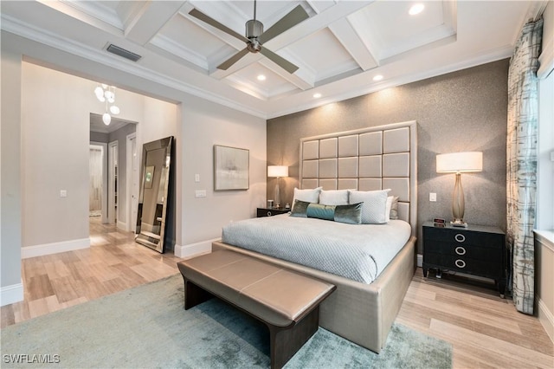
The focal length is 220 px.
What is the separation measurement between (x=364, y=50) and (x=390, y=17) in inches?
14.9

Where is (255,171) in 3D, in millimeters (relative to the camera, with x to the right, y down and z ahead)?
(-472, -279, 4977)

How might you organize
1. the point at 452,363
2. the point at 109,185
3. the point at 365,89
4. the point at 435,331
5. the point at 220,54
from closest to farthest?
1. the point at 452,363
2. the point at 435,331
3. the point at 220,54
4. the point at 365,89
5. the point at 109,185

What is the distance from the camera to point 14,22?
7.22ft

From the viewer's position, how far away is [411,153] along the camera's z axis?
3.21 metres

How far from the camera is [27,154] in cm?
366

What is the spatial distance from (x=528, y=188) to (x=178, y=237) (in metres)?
4.35

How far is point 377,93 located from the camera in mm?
3613

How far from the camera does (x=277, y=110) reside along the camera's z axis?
4.88 meters

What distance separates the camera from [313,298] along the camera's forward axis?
151cm

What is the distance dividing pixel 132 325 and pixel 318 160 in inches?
137

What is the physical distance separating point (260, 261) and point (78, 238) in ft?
13.1

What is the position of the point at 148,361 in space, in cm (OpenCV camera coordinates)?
(-86, 119, 150)

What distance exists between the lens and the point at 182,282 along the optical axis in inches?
107

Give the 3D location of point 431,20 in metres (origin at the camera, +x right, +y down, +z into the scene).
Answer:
(1.70, -1.80, 2.46)

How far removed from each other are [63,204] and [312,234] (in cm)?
460

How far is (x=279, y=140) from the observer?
16.3 feet

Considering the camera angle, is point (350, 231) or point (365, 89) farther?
point (365, 89)

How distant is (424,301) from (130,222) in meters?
6.05

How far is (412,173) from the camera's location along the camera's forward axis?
10.5 ft

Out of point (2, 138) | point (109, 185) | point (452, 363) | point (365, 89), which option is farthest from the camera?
point (109, 185)

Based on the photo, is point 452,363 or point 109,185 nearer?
point 452,363
